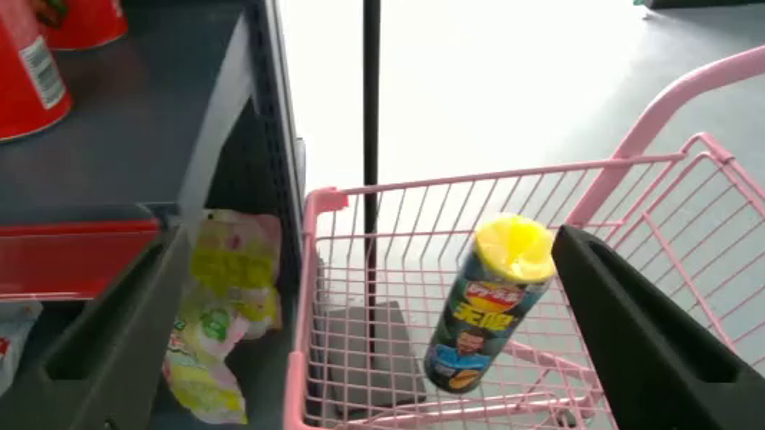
Prompt: check: width of the tilted can located at 485,310 < 0.033 metres? (yes/no)
Response: No

Prompt: camera to the tilted can located at 485,310 distance pls
[m]
Response: 0.407 metres.

